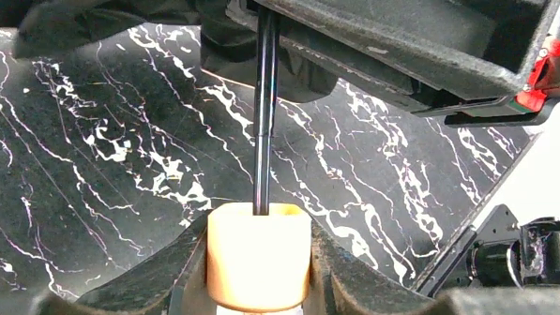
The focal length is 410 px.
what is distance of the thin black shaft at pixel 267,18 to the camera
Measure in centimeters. 12.6 centimeters, roughly.
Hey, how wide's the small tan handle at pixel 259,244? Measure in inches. Maybe 1.2 inches.
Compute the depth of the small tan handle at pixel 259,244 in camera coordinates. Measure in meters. Approximately 0.113 meters.
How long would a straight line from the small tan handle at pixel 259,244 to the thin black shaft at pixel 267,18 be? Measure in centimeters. My estimate is 6.9 centimeters.
